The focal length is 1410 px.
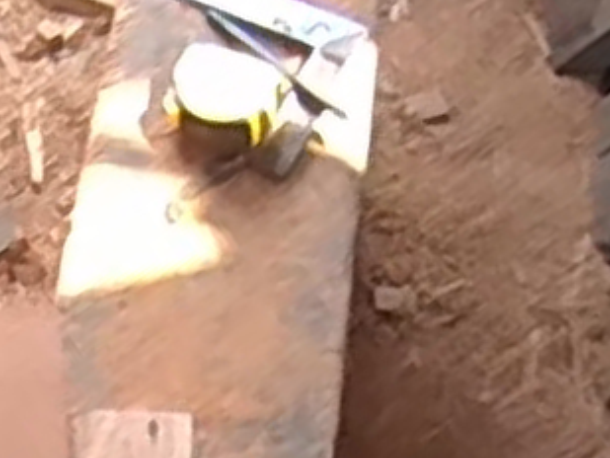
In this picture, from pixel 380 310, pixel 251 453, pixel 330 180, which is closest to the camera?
pixel 251 453

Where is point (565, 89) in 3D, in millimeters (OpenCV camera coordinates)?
(294, -158, 1624)

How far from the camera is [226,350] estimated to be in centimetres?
84.3

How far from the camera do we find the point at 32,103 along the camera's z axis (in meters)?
1.366

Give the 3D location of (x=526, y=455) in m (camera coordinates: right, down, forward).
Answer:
(0.225, 0.231, 1.473)

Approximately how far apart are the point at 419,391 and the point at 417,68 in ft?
1.253

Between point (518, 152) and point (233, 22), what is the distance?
0.715 m

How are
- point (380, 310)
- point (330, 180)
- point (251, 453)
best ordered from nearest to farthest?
point (251, 453) < point (330, 180) < point (380, 310)

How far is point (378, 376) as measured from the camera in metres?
1.496

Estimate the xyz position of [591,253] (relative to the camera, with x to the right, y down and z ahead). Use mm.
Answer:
(308, 26, 1555)

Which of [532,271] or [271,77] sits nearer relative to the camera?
[271,77]

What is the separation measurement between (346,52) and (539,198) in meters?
0.697

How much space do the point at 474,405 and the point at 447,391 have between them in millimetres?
31

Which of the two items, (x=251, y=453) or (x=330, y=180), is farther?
(x=330, y=180)

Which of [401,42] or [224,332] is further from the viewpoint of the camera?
[401,42]

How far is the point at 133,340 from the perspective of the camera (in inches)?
32.99

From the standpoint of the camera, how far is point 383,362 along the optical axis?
1.500m

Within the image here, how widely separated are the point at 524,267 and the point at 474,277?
0.184 ft

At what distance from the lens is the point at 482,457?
1470mm

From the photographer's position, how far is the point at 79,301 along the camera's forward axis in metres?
0.845

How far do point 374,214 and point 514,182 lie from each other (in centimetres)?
16.4

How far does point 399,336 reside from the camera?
1508 millimetres

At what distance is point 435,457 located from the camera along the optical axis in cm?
146.9
